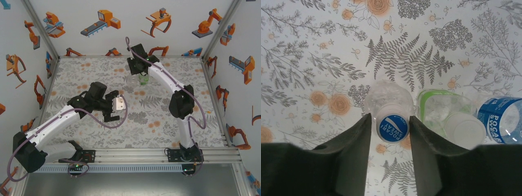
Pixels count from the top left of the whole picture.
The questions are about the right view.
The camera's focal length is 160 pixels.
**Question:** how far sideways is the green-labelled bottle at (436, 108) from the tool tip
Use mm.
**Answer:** Roughly 55 mm right.

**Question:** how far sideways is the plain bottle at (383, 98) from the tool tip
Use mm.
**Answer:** Roughly 15 mm left.

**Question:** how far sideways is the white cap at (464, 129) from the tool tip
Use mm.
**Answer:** Roughly 65 mm right.

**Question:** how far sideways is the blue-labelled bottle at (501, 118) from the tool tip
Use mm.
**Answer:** Roughly 128 mm right.

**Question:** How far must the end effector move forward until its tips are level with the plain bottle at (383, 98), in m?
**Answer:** That'd be 0.108 m.

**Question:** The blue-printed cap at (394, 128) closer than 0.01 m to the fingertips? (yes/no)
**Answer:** No

